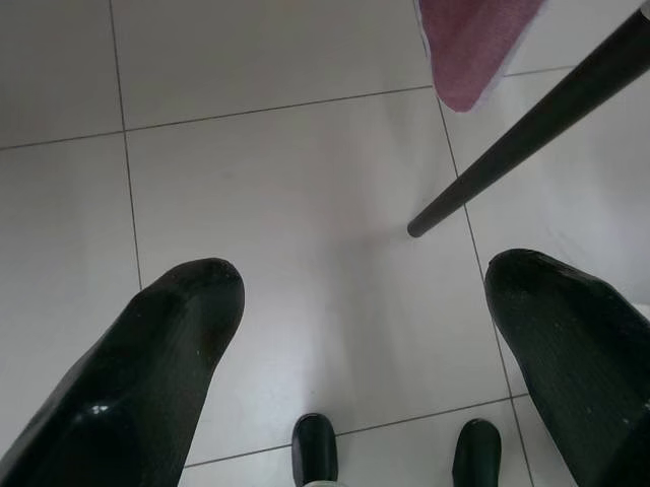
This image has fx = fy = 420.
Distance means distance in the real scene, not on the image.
point-to-point distance the spot at pixel (395, 312)–the spot at pixel (518, 299): 628 mm
measured depth of the spot at pixel (532, 273): 85 mm
nearer to lens (the spot at pixel (240, 282) / the spot at pixel (493, 460)): the spot at pixel (240, 282)
depth at the spot at pixel (334, 321): 693 mm
